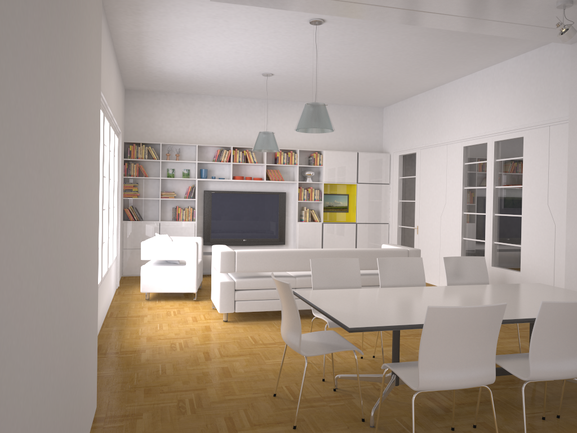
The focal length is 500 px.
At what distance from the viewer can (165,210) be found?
9.64m

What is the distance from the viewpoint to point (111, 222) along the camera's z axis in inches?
278

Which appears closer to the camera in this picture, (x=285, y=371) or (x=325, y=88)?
(x=285, y=371)

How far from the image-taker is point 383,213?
10.5 meters

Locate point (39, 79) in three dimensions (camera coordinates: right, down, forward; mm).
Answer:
(-794, -402, 1591)

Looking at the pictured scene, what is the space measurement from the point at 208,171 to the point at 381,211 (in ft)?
12.0

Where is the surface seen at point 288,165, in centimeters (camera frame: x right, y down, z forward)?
(1, -81, 998)

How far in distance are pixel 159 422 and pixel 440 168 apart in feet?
22.3

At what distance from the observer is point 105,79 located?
567 cm

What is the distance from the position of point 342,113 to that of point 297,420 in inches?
321

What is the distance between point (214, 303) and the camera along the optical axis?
6170 millimetres

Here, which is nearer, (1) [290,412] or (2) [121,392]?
(1) [290,412]

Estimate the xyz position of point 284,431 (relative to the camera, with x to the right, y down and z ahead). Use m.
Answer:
(-0.03, 1.42, 3.15)

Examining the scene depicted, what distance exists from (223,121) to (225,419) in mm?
7422

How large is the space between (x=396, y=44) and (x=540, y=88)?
195 cm

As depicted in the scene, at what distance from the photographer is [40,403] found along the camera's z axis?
169 cm

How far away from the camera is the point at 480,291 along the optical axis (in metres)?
4.16

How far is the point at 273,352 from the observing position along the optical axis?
188 inches

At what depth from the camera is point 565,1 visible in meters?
4.56

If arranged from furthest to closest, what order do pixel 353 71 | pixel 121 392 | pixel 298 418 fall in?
pixel 353 71 > pixel 121 392 > pixel 298 418

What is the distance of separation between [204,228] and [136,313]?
11.9ft

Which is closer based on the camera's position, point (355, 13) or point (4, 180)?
point (4, 180)

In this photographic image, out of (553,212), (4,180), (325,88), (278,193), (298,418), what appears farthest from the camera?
(278,193)
